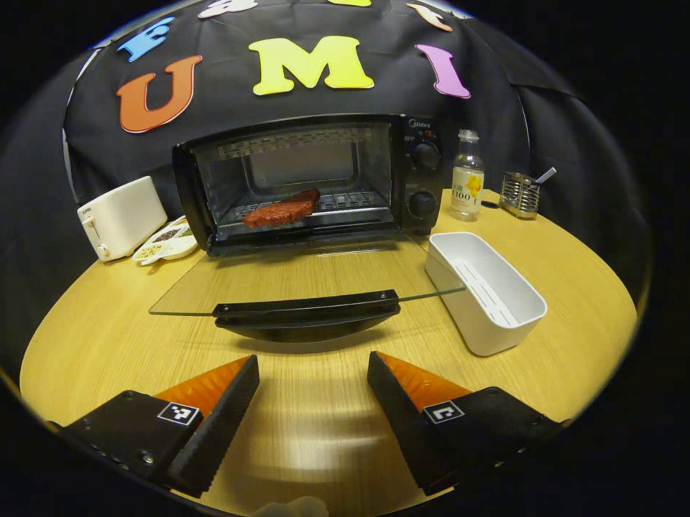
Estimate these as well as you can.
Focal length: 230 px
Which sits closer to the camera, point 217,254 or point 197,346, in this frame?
Point 197,346 is closer to the camera.
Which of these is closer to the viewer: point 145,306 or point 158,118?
It looks like point 145,306 is nearer.
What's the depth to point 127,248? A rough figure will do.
Depth: 30 centimetres.
